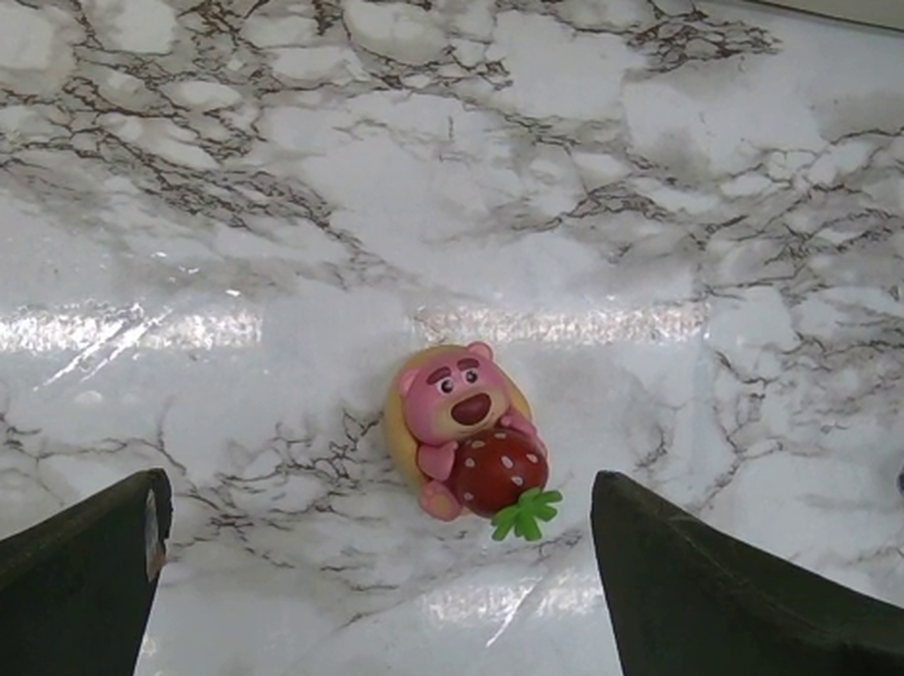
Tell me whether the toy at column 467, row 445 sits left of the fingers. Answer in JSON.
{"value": false}
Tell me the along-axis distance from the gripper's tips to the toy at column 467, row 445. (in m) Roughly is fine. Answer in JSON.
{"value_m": 0.07}
